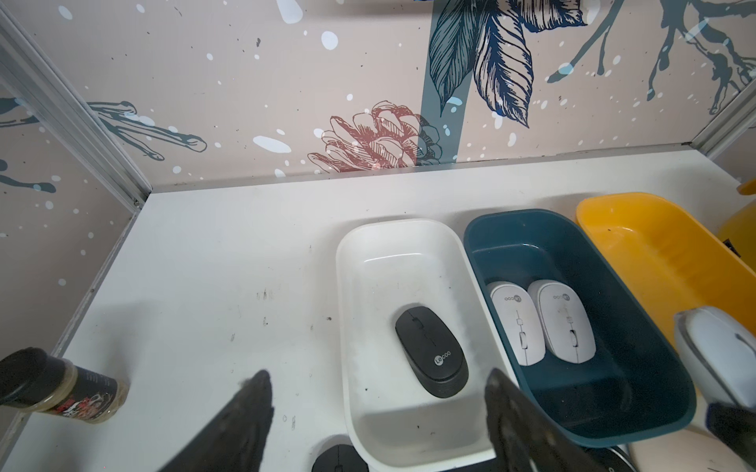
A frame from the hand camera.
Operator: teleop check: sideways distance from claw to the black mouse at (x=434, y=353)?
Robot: 0.065 metres right
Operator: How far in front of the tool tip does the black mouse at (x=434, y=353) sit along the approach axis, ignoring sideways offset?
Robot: around 0.143 metres
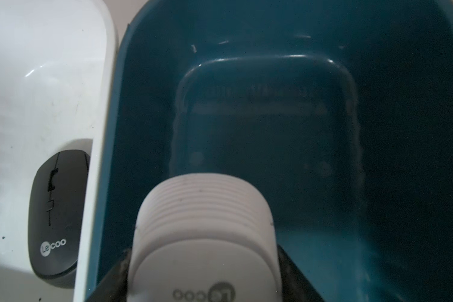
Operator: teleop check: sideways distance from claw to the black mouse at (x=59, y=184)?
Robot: 0.112 metres left
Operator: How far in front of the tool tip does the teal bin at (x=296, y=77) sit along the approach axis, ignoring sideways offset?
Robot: around 0.097 metres
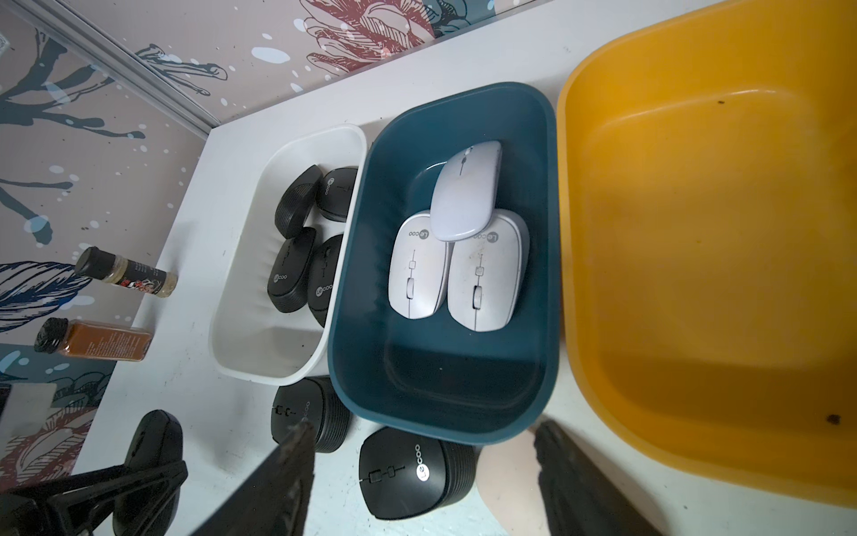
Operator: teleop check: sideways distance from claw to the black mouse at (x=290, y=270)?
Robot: 0.153 metres left
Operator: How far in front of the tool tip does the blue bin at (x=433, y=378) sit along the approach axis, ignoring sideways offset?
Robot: around 0.124 metres
